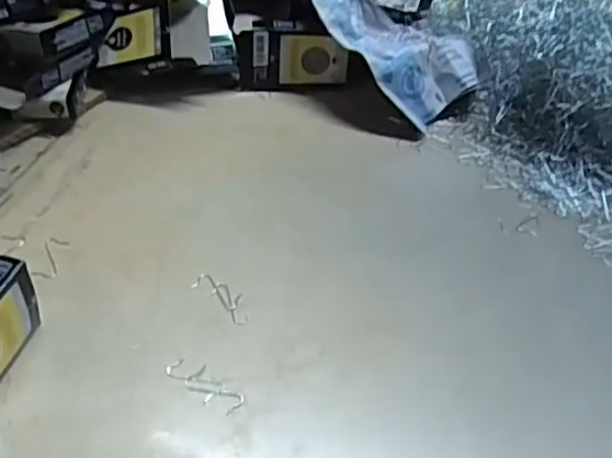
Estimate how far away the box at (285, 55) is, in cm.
59.8
